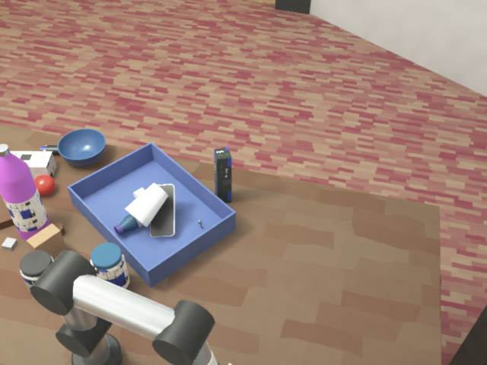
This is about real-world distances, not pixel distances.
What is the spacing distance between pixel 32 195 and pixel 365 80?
266.2 cm

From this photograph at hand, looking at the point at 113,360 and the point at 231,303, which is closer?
the point at 113,360

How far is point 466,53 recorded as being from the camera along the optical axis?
341.1 centimetres

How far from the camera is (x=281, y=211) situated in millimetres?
1598

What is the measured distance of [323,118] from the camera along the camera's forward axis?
10.746ft

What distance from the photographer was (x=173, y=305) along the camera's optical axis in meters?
1.36

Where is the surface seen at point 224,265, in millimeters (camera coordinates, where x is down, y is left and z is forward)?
(226, 51, 1456)

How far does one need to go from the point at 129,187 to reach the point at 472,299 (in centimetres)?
163.9

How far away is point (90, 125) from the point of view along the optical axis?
3.19 m

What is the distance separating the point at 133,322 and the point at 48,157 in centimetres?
84.4

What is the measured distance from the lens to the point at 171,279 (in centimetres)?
142.0

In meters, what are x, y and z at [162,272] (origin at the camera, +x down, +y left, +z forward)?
(0.236, 0.212, 1.396)

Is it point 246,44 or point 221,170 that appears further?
point 246,44

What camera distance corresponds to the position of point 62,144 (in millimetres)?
1722

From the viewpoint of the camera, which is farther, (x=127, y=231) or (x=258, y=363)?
(x=127, y=231)

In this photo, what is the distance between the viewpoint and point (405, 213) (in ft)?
5.25

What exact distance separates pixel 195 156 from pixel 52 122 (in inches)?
36.38

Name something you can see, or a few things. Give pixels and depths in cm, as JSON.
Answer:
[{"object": "cup", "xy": [148, 204], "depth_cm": 144.6}, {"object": "block", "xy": [10, 244], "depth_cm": 147.2}]
